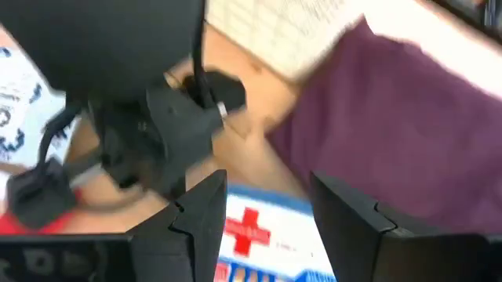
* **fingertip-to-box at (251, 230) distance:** 156 millimetres
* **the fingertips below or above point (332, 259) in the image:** above
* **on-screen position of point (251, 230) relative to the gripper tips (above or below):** below
